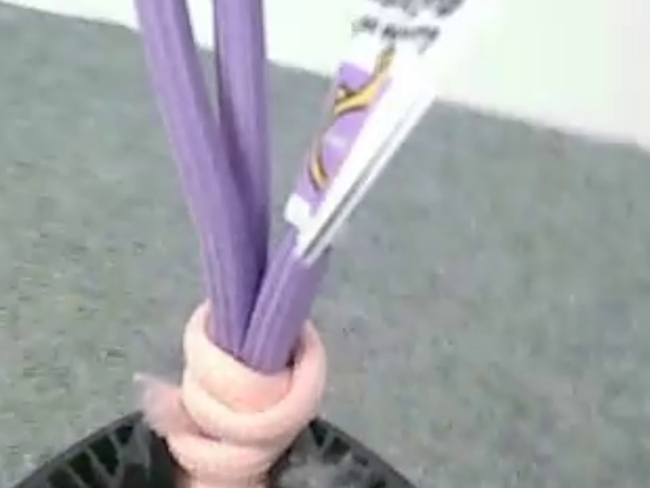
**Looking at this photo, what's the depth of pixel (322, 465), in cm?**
10.7cm.

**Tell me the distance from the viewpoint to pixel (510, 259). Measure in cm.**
48.1cm.

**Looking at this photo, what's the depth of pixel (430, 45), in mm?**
84mm.

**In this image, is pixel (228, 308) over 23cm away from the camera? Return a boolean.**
False

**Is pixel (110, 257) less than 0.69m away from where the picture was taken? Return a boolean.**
True

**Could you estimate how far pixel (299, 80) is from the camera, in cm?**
56.6cm.

